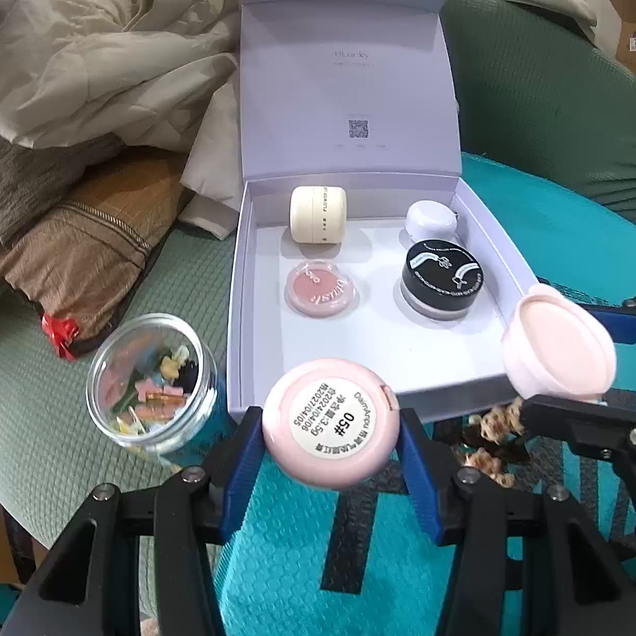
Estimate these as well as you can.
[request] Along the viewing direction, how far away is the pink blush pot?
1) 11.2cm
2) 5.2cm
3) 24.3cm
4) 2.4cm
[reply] 3
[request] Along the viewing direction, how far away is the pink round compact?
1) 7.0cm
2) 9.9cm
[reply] 2
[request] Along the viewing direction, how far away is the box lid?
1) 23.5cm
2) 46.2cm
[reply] 1
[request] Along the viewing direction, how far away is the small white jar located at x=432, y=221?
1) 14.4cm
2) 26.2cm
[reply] 2
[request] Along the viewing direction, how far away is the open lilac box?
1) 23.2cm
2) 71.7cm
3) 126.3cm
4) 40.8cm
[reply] 1
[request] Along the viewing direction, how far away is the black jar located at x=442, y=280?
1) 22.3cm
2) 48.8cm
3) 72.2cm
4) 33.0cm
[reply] 1
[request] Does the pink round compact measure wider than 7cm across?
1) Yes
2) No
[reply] 2
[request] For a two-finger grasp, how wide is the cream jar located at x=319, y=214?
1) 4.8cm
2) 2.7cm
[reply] 1
